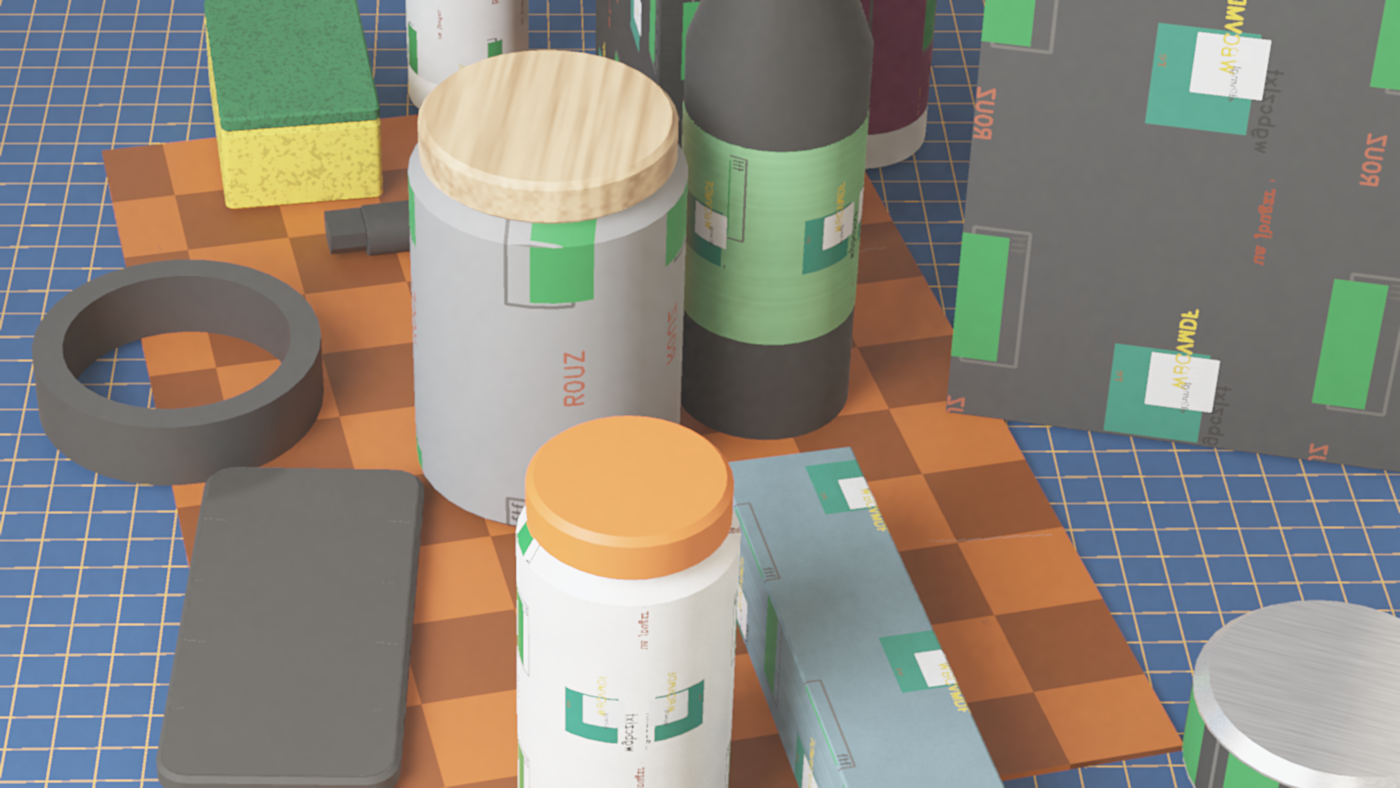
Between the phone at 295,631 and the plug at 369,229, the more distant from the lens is the plug.
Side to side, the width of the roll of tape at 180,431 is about 9.4 centimetres.
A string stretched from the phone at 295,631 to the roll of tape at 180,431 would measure 9.3 centimetres.
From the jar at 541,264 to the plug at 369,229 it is 19.6 centimetres.
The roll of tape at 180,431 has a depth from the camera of 102.4 centimetres.
